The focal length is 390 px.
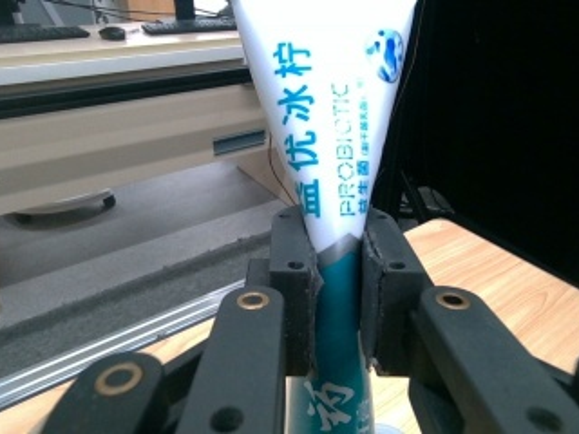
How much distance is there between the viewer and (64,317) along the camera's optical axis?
1192 millimetres

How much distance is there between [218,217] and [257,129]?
438mm

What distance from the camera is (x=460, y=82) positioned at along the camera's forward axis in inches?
49.04

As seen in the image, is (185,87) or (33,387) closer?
(185,87)

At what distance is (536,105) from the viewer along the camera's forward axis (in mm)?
1025

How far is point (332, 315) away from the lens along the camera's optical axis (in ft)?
0.297

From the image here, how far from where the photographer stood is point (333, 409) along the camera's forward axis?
0.307 ft

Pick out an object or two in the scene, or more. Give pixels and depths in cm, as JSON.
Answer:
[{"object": "toothpaste tube", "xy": [332, 116], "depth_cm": 8.1}]

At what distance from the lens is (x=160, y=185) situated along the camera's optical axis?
1.941m

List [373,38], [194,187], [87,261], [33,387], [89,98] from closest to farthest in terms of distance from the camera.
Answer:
[373,38] → [89,98] → [33,387] → [87,261] → [194,187]

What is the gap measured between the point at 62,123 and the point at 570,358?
1.214m

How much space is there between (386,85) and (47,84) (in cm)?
113.7

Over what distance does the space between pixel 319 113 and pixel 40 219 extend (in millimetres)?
1896

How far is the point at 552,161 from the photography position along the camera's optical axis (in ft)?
3.349

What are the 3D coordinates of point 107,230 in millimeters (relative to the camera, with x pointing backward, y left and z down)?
(-1593, 744, 55)

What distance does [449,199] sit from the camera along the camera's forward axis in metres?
1.438

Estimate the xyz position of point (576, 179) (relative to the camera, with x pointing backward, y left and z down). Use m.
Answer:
(-0.976, -0.718, -0.093)

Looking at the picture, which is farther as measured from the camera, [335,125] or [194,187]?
[194,187]
